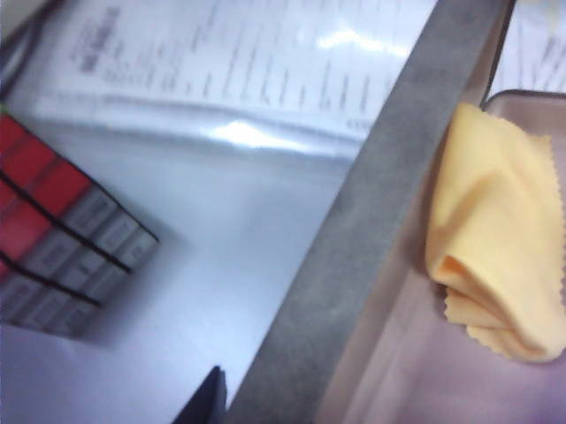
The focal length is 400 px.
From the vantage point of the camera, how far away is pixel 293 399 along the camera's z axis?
6.9 centimetres

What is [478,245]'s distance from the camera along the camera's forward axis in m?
0.108

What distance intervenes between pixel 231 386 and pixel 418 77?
13.6cm

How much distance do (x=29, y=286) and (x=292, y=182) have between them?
11.5 centimetres

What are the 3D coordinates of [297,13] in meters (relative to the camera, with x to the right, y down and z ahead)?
(0.004, -0.110, 0.222)

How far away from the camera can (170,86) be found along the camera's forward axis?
218 mm

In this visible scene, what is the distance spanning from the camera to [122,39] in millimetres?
233

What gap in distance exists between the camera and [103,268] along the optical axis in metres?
0.170

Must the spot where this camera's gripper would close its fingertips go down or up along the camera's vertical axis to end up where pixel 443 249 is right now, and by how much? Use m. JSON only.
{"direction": "up", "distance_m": 0.028}

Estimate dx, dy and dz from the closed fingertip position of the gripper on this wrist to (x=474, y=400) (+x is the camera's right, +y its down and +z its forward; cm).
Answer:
(6.4, 1.8, 2.4)

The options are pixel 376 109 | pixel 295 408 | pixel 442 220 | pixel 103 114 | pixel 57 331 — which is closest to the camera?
pixel 295 408

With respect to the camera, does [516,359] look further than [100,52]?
No

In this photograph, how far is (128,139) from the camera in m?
0.216

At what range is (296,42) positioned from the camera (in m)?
0.216

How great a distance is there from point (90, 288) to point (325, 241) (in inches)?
5.17

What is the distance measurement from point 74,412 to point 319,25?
218 millimetres

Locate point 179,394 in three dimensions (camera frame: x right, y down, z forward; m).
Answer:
(-0.046, 0.075, 0.166)

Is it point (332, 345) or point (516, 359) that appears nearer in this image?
point (332, 345)

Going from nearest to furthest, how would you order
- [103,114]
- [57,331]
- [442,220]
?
[442,220], [57,331], [103,114]

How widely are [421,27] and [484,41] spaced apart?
0.129m

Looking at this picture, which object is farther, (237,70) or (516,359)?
(237,70)

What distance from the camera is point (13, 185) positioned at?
0.145 meters

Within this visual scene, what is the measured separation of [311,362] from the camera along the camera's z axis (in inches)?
2.75

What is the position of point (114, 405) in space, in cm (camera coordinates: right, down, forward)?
(-7.3, 8.0, 16.7)

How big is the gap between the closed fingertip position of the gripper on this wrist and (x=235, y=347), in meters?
0.079

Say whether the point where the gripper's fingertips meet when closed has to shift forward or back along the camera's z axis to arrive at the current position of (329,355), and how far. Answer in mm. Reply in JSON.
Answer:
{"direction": "back", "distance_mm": 25}

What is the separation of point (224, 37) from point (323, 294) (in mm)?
192
